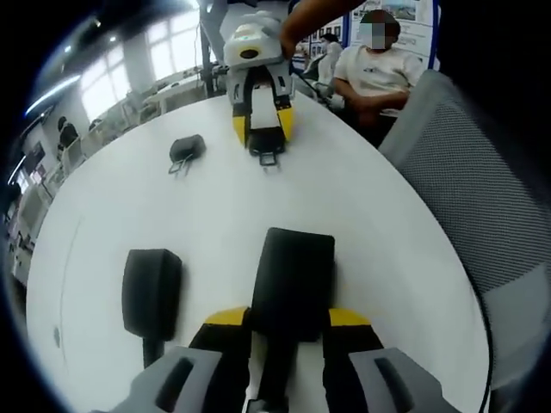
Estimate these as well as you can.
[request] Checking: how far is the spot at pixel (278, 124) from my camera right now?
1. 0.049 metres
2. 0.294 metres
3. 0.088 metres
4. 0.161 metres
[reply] 2
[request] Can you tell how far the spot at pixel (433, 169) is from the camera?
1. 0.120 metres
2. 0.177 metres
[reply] 2
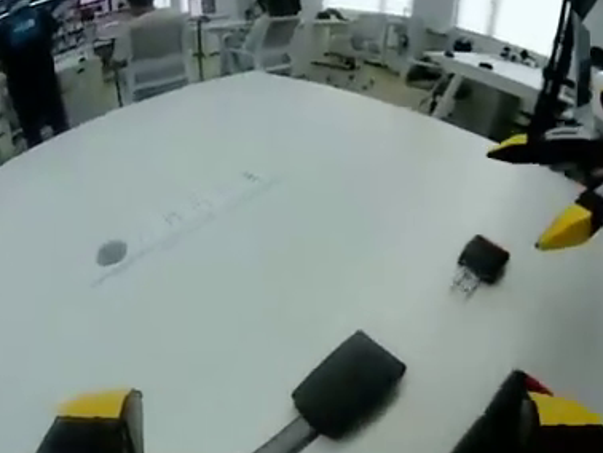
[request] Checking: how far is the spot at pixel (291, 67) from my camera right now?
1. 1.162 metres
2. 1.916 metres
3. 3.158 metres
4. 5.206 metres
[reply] 3
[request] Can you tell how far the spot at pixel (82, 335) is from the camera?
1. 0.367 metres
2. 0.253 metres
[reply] 2
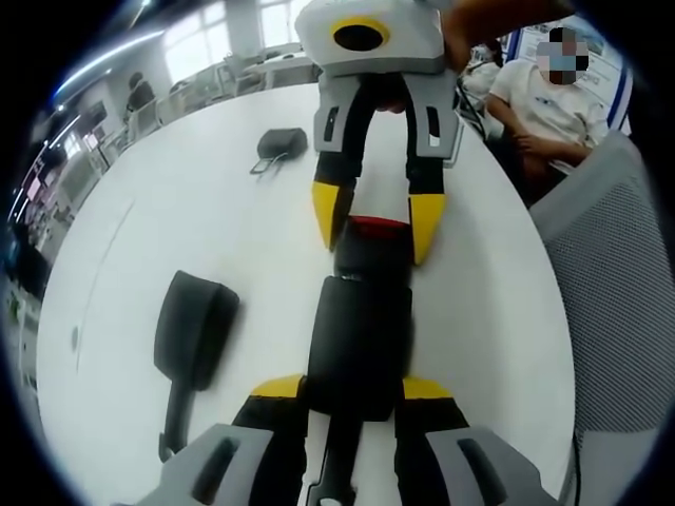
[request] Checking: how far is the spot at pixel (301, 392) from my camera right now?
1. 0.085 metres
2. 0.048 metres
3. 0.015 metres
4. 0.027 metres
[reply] 1
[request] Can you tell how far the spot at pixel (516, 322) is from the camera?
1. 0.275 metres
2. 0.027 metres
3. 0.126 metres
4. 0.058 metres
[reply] 3
